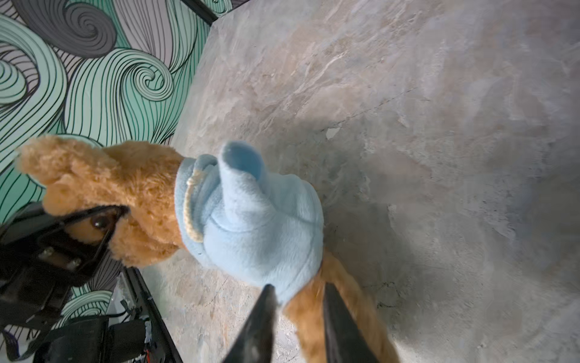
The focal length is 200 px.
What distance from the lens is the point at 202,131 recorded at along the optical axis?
1.649ft

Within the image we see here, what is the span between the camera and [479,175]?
0.17m

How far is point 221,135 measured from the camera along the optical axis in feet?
1.45

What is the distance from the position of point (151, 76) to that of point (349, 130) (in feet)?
2.12

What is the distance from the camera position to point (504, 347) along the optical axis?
13.8 centimetres

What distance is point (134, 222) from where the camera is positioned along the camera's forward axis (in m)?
0.18

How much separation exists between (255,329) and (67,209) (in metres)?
0.20

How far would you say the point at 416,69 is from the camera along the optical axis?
219 millimetres

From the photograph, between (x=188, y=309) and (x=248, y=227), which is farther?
(x=188, y=309)

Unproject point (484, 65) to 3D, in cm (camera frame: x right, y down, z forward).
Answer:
(16.7, -9.5, 18.3)

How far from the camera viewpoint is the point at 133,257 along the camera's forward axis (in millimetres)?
189

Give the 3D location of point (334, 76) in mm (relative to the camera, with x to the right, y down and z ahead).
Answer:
(50, -134, 287)

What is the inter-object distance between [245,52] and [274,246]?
0.47 m

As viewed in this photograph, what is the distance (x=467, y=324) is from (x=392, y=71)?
233 millimetres

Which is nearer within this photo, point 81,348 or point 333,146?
point 333,146

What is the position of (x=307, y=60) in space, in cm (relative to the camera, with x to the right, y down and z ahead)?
(1.6, -17.8, 32.8)

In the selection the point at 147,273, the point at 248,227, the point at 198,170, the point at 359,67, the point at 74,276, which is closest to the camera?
the point at 248,227

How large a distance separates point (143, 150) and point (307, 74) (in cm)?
24.6

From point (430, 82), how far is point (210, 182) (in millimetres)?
228

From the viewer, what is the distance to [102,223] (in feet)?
0.59

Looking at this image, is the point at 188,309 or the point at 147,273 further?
the point at 147,273

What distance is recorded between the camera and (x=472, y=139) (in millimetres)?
175

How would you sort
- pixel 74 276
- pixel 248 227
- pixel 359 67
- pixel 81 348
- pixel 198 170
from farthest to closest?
pixel 81 348 > pixel 359 67 > pixel 74 276 > pixel 198 170 > pixel 248 227
